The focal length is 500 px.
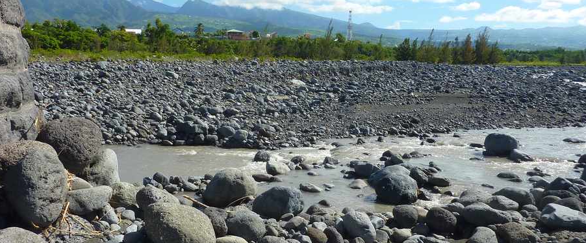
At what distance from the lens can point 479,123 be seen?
1549 centimetres

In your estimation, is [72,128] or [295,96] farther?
[295,96]

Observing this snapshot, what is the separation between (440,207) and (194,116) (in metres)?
7.93

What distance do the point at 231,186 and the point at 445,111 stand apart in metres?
11.9

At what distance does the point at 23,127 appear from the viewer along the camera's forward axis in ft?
15.3

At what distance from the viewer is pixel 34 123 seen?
4.89 meters

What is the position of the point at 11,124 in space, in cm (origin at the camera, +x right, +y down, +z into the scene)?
(-259, 3, 452)

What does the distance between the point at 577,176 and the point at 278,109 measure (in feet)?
26.9

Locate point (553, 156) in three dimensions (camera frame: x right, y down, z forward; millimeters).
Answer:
(5985, 814, 11536)

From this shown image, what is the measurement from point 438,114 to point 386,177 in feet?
30.5

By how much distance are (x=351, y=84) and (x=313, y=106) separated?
248 inches

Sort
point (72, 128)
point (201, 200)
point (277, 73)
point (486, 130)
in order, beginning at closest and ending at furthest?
point (72, 128), point (201, 200), point (486, 130), point (277, 73)

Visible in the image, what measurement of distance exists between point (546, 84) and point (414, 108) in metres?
13.8

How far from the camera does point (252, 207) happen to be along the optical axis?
6553mm

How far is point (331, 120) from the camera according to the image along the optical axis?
14343 mm

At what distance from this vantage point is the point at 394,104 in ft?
59.3

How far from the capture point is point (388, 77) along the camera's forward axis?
25558 mm

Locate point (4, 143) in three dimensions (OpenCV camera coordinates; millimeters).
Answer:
(-2567, 194, 4376)

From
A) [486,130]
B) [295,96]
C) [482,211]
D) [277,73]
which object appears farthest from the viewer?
[277,73]

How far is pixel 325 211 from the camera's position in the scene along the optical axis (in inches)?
263

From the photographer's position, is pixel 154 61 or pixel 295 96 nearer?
pixel 295 96

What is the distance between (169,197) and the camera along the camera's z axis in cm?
559

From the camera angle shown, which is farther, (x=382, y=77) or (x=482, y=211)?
(x=382, y=77)
